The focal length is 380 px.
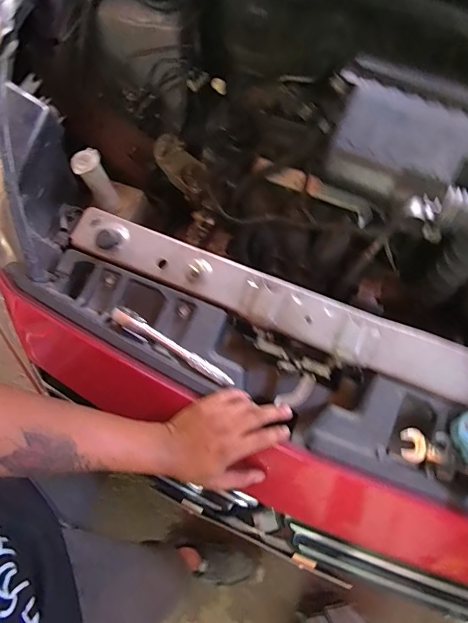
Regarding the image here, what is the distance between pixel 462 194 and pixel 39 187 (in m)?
0.645

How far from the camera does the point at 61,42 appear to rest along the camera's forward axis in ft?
2.290

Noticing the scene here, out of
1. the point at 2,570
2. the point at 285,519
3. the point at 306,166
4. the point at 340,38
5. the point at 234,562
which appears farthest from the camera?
the point at 234,562

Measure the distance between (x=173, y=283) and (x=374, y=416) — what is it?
33.6 centimetres

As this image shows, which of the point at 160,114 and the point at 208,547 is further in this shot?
the point at 208,547

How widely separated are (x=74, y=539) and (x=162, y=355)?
0.326m

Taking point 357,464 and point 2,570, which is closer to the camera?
point 2,570

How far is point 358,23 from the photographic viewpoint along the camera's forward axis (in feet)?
2.478

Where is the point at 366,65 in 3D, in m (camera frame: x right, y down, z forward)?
(0.188, -0.351, 0.541)

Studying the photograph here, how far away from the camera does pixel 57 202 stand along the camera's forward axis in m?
0.683

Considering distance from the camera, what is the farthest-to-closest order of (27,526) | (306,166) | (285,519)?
(306,166), (285,519), (27,526)

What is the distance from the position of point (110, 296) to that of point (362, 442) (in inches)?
16.09

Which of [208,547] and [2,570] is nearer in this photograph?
[2,570]

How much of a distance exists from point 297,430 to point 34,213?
542 mm

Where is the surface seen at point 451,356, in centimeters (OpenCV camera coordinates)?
(29.4, 6.1, 51.3)

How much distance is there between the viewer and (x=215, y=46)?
35.12 inches

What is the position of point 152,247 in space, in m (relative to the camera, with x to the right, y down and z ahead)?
(-0.125, -0.097, 0.580)

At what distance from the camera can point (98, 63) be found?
769 mm

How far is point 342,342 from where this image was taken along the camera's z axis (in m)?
0.518

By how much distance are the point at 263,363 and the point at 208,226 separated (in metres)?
0.270

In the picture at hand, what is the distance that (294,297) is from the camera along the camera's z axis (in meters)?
0.546

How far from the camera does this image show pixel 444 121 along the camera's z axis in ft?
1.705

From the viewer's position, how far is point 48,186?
654 mm
